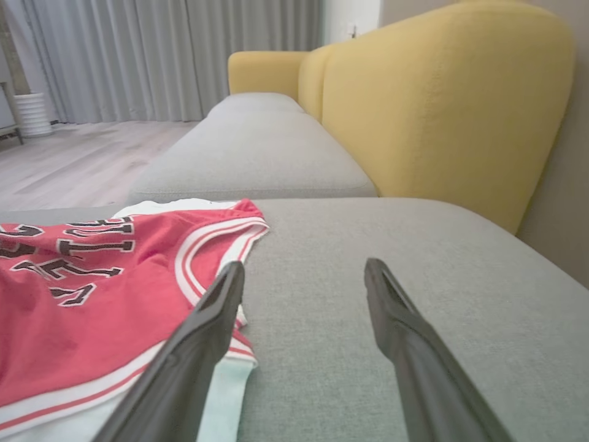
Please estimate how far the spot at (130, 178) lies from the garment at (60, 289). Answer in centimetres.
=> The distance is about 170.9cm.
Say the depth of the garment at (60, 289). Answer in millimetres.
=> I'd estimate 243mm.
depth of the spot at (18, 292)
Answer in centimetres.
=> It's about 21.0cm away.
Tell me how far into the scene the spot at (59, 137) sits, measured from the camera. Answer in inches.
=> Close to 108.1in.
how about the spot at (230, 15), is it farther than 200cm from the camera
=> yep
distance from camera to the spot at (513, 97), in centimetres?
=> The spot at (513, 97) sits about 54.8cm away.
